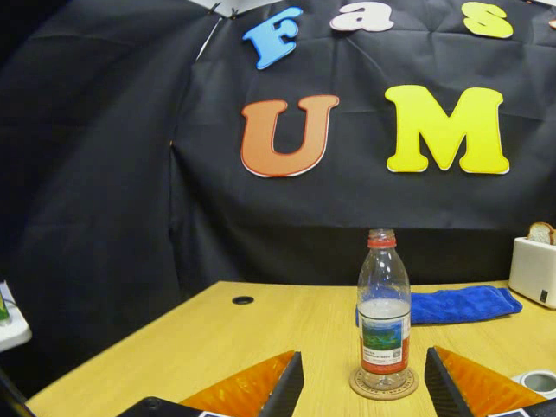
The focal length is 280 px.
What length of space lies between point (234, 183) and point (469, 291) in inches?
27.04

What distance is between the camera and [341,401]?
0.229m

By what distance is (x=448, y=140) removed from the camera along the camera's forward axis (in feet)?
1.938

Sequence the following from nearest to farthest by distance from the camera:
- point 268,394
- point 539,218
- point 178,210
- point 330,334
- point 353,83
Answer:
point 268,394
point 330,334
point 539,218
point 353,83
point 178,210

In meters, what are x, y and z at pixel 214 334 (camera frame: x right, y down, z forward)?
(-0.129, 0.240, 0.431)

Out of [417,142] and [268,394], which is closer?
[268,394]

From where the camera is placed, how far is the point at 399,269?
0.807 feet

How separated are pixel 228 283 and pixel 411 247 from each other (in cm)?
51.2

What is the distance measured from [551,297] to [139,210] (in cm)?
108.4

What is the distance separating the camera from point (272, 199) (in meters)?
0.745

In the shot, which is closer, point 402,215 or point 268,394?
point 268,394

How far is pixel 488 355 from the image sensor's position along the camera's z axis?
0.249 metres

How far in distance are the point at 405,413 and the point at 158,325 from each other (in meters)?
0.462

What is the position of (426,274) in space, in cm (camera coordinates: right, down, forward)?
(37.3, 19.2, 60.1)

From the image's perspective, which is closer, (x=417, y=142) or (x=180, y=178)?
(x=417, y=142)

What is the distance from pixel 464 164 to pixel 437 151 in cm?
8.1

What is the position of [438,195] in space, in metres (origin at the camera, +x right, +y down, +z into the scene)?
(0.391, -0.046, 0.590)

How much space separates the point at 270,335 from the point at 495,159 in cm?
70.9

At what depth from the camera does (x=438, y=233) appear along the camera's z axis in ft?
1.904

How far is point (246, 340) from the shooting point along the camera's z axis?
1.333 ft

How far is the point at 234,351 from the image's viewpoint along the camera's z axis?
370mm

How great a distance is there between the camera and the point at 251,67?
875 millimetres

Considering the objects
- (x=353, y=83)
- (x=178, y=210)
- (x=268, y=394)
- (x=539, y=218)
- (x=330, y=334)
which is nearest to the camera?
(x=268, y=394)
